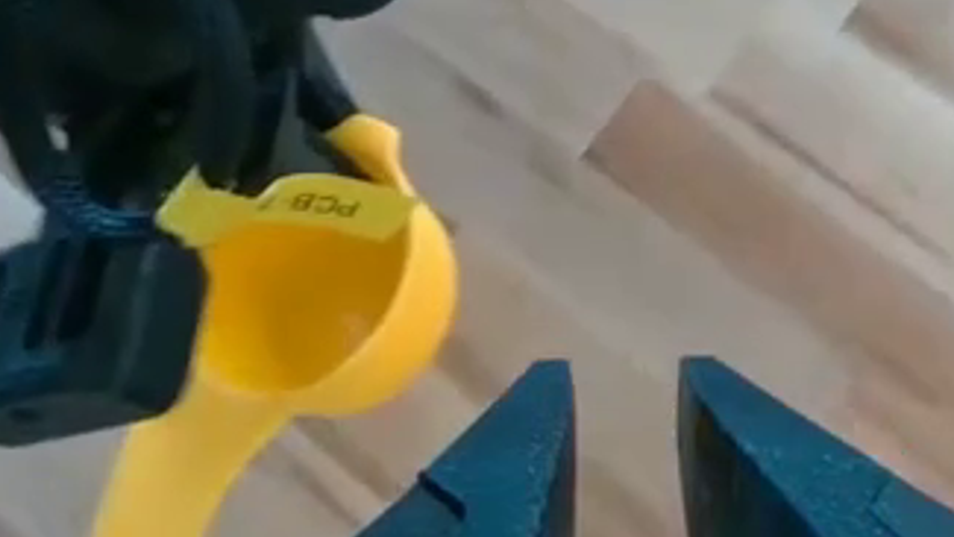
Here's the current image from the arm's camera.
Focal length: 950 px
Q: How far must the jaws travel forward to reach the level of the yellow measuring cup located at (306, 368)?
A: About 0.118 metres.
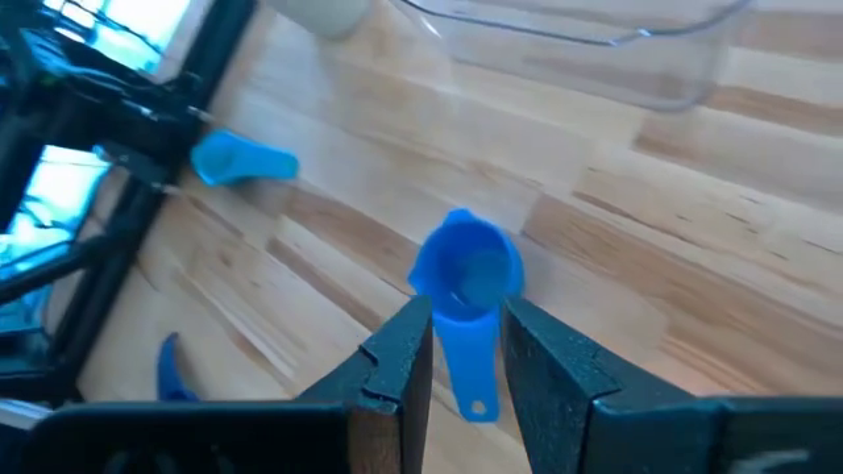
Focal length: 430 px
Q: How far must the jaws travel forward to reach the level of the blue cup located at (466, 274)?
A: About 0.217 metres.
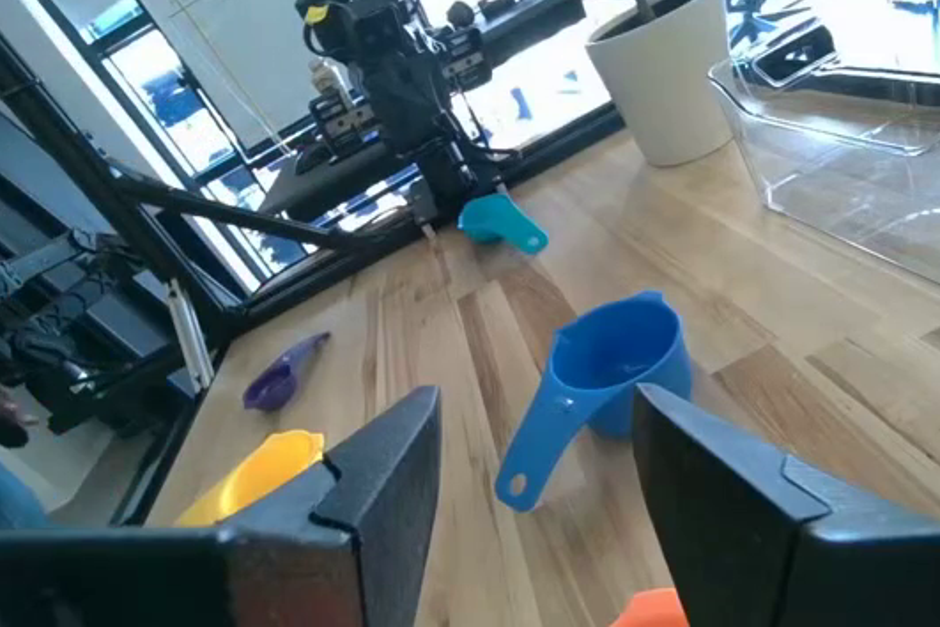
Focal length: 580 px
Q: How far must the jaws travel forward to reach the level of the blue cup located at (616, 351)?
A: About 0.223 metres.
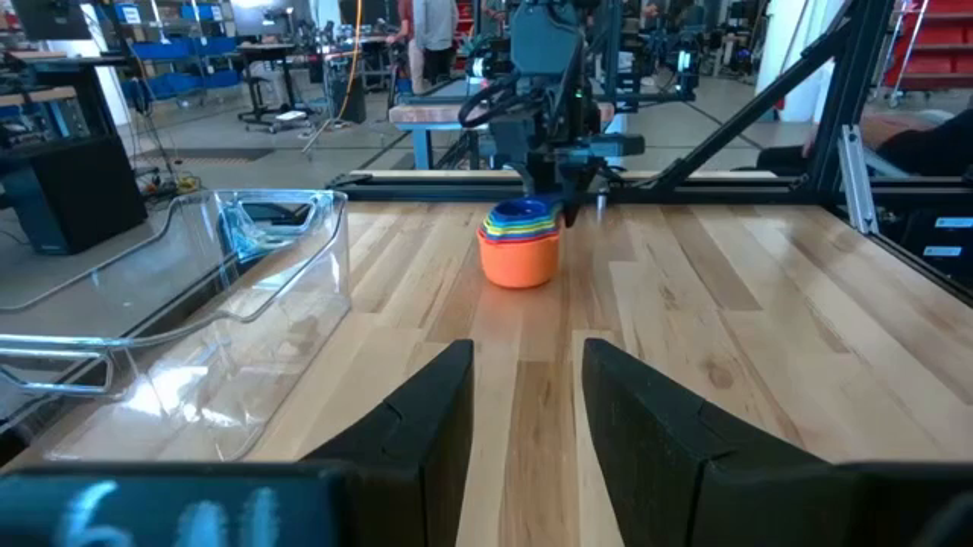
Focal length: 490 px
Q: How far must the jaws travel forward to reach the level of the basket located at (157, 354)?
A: About 0.137 metres.
